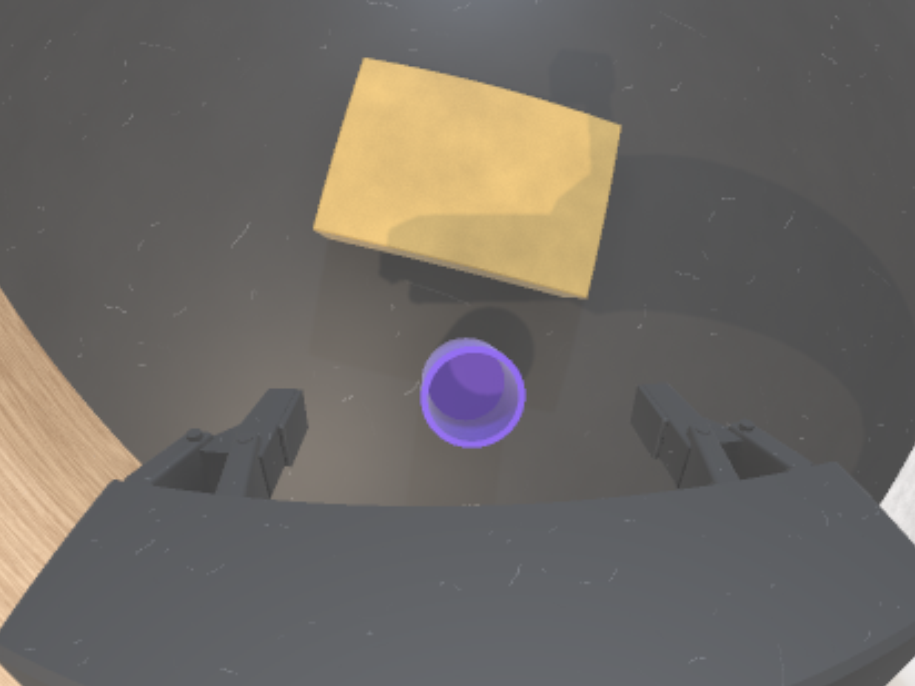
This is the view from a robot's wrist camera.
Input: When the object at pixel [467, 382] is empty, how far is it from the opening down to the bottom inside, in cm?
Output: 4.0 cm
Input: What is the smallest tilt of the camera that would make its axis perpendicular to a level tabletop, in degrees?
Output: 7 degrees
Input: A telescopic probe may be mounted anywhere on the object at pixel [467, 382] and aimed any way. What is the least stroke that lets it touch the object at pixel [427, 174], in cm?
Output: 3.5 cm
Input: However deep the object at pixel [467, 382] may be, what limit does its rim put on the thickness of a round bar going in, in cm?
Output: 4.4 cm
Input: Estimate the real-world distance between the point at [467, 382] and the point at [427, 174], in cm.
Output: 11.6 cm
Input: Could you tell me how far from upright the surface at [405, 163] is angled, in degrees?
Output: 90 degrees
